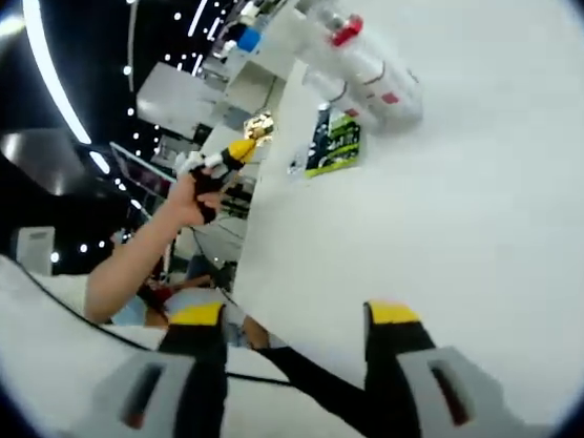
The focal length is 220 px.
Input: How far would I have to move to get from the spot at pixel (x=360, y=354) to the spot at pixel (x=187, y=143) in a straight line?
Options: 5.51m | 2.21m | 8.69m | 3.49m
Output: 5.51m
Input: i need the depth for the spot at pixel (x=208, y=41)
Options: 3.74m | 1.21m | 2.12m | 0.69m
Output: 3.74m
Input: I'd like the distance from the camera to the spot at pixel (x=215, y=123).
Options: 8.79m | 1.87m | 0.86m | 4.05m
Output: 4.05m
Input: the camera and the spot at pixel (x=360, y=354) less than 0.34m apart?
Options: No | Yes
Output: Yes
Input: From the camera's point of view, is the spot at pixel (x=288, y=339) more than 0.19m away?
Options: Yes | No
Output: Yes
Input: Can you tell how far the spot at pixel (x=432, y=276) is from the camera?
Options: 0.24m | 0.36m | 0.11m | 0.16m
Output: 0.16m
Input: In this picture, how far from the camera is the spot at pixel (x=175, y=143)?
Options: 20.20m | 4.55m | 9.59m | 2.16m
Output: 4.55m
